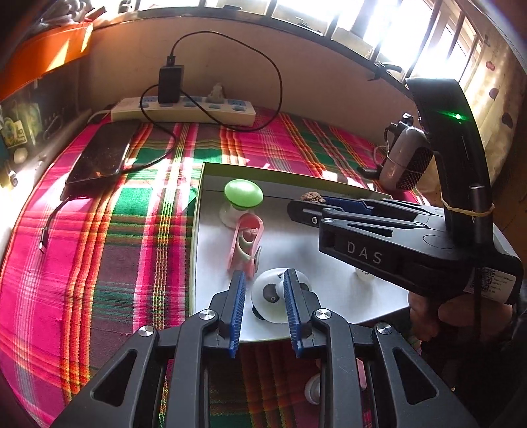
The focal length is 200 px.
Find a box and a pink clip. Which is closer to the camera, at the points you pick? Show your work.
Box: at (290, 244), depth ~ 18.4 cm
Pink clip: at (249, 227), depth ~ 16.0 cm
Comparison: 16.0 < 18.4
Closer to the camera: pink clip
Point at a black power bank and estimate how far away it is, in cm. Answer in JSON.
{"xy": [97, 168], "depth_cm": 16.1}
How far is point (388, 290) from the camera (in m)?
0.181
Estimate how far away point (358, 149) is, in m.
0.416
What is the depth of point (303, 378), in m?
0.113
